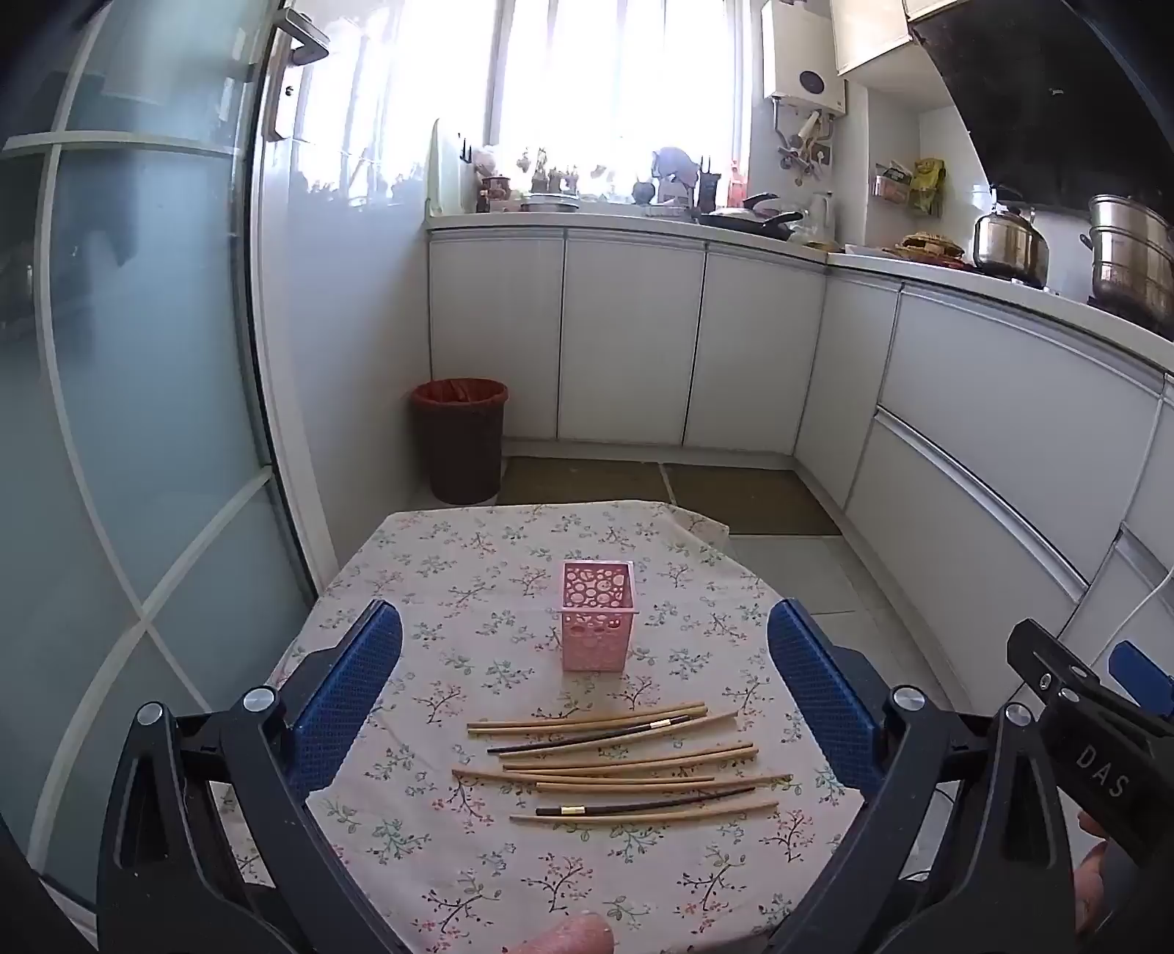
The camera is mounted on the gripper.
Give me the width of the pink lattice holder located at (596, 588), please. I need it in mm.
Answer:
70 mm.
What's the depth to the pink lattice holder located at (596, 588)? I need it in mm.
Answer:
483 mm.
